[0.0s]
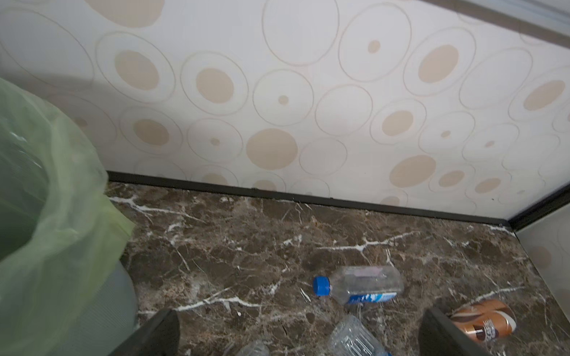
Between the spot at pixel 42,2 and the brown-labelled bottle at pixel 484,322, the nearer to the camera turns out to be the spot at pixel 42,2.
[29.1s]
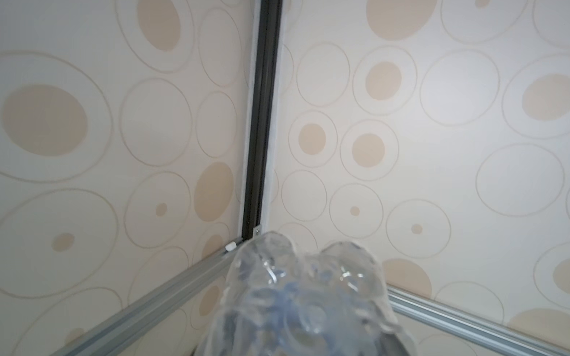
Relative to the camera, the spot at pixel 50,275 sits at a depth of 25 cm.
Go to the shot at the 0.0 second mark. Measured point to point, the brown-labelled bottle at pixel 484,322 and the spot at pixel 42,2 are 80 cm apart.
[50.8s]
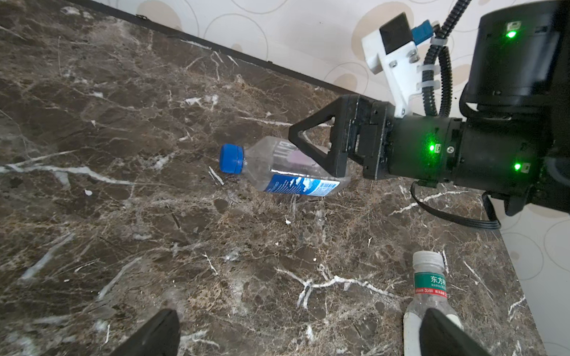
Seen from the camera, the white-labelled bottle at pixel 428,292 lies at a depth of 31 cm.
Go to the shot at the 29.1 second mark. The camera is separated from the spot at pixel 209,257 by 47 cm.
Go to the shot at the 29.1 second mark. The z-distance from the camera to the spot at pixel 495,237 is 37 cm.
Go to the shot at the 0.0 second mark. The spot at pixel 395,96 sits 42 cm from the camera.
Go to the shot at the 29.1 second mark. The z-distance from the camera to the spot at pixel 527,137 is 34 cm.
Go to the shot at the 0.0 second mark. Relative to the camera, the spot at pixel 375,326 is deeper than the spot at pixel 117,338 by 11 cm.
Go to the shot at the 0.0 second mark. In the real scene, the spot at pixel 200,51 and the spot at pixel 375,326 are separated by 51 cm, point to point.
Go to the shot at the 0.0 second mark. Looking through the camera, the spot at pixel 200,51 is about 36 cm away.
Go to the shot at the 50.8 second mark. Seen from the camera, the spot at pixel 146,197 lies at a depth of 26 cm.
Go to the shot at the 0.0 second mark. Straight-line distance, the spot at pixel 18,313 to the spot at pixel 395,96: 48 cm.
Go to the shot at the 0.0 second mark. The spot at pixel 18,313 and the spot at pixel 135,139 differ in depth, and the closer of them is the spot at pixel 18,313.
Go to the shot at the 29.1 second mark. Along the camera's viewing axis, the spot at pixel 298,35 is 47 cm out.
